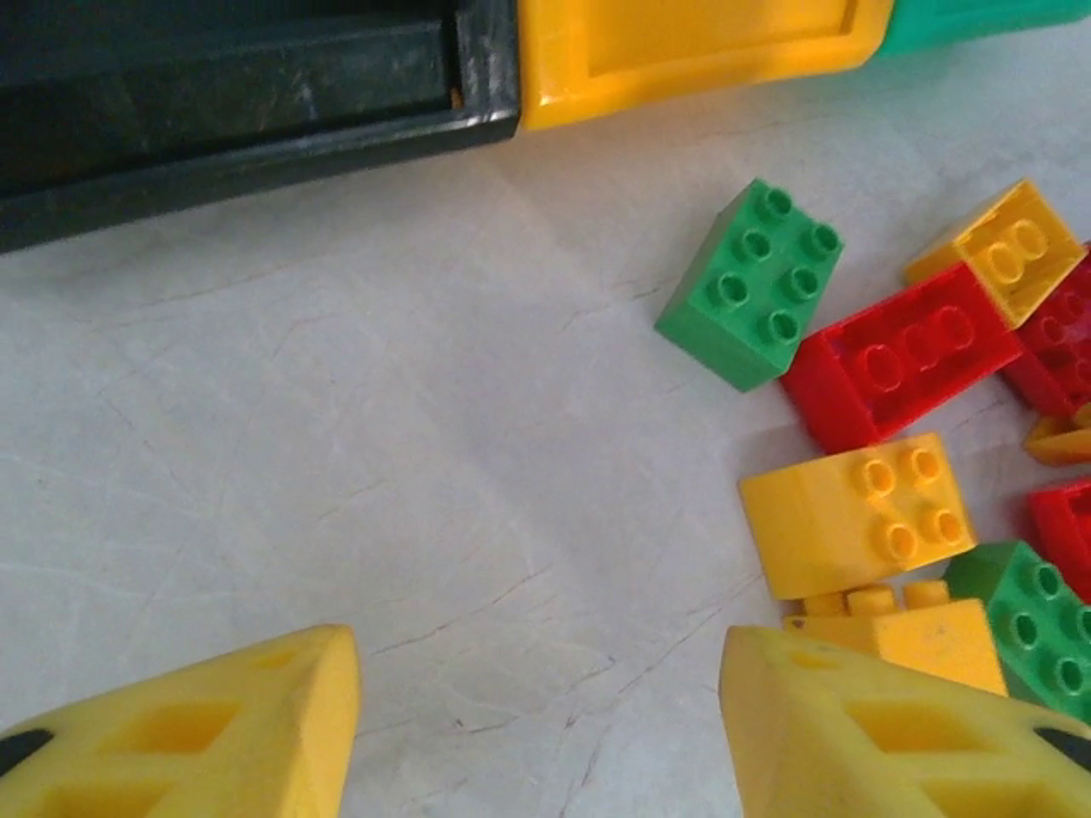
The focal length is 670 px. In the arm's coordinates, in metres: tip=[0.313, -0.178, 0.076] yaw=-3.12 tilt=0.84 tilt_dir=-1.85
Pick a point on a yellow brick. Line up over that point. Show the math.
Yellow brick: at (846, 520)
Spot straight below the gripper: (457, 659)
Gap right in the image ~ 0.090 m
Gap up in the image ~ 0.030 m
Image right, in the arm's axes = (cos(yaw), sin(yaw)) = (cos(-3.12), sin(-3.12)) = (-1.000, -0.022)
Image up, in the arm's axes = (-sin(yaw), cos(yaw)) = (0.022, -1.000)
Move = gap right * image right + gap up * image up = 0.090 * (-1.000, -0.022) + 0.030 * (0.022, -1.000) = (-0.089, -0.032) m
New position = tip + move = (0.313, -0.178) + (-0.089, -0.032) = (0.224, -0.210) m
Distance to move = sqrt((-0.089)**2 + (-0.032)**2) = 0.095 m
Lined up before moving (within 0.02 m)? 0.095 >= 0.02, so no
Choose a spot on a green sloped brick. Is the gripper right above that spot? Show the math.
Green sloped brick: at (740, 307)
Spot straight below the gripper: (457, 659)
Gap right in the image ~ 0.066 m
Gap up in the image ~ 0.084 m
Image right, in the arm's axes = (cos(yaw), sin(yaw)) = (cos(-3.12), sin(-3.12)) = (-1.000, -0.022)
Image up, in the arm's axes = (-sin(yaw), cos(yaw)) = (0.022, -1.000)
Move = gap right * image right + gap up * image up = 0.066 * (-1.000, -0.022) + 0.084 * (0.022, -1.000) = (-0.064, -0.085) m
New position = tip + move = (0.313, -0.178) + (-0.064, -0.085) = (0.249, -0.263) m
Distance to move = sqrt((-0.064)**2 + (-0.085)**2) = 0.106 m
Lined up (within 0.02 m)? 0.106 >= 0.02, so no
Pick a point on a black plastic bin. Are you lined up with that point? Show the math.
Black plastic bin: at (145, 106)
Spot straight below the gripper: (457, 659)
Gap right in the image ~ -0.068 m
Gap up in the image ~ 0.093 m
Image right, in the arm's axes = (cos(yaw), sin(yaw)) = (cos(-3.12), sin(-3.12)) = (-1.000, -0.022)
Image up, in the arm's axes = (-sin(yaw), cos(yaw)) = (0.022, -1.000)
Move = gap right * image right + gap up * image up = -0.068 * (-1.000, -0.022) + 0.093 * (0.022, -1.000) = (0.070, -0.092) m
New position = tip + move = (0.313, -0.178) + (0.070, -0.092) = (0.383, -0.270) m
Distance to move = sqrt(0.070**2 + (-0.092)**2) = 0.116 m
Lined up (within 0.02 m)? 0.116 >= 0.02, so no
